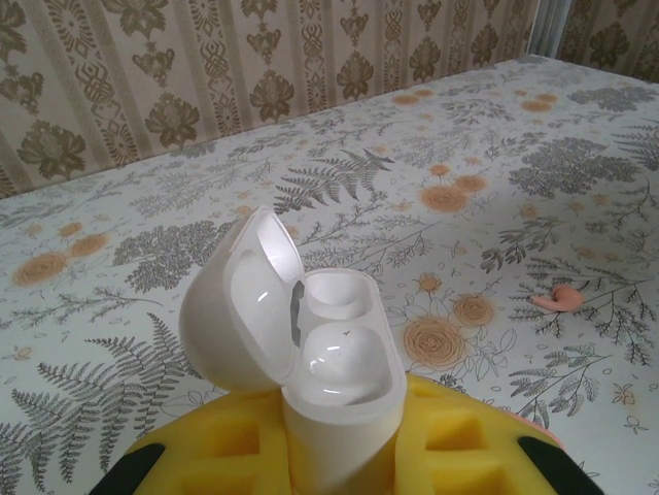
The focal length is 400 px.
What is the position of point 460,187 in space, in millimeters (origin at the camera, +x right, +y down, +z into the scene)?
(130, -62, 407)

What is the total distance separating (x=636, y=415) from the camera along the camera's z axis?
0.220 m

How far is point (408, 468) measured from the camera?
0.183 ft

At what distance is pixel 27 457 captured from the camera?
0.218 metres

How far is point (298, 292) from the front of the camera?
9.4cm

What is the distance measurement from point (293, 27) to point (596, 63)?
568 millimetres

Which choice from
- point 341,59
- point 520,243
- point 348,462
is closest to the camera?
point 348,462

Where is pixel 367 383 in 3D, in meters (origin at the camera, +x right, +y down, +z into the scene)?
(0.006, 0.024, 0.070)

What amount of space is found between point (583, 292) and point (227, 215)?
309 millimetres

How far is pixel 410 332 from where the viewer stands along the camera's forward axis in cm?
27.1

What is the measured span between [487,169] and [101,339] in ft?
1.286

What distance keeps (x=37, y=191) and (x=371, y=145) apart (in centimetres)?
38.2

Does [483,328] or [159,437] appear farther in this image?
[483,328]

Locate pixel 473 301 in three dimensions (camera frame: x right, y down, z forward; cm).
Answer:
(10.1, 3.9, 28.9)

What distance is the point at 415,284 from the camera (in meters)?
0.306

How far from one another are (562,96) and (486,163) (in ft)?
0.833

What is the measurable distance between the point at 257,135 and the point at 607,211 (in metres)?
0.401

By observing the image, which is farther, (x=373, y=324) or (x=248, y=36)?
(x=248, y=36)

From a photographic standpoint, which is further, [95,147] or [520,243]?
[95,147]

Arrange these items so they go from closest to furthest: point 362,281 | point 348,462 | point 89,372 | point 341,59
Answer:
1. point 348,462
2. point 362,281
3. point 89,372
4. point 341,59

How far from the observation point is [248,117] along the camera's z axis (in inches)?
22.45

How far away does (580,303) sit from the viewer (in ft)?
0.897

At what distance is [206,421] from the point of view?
6.8cm
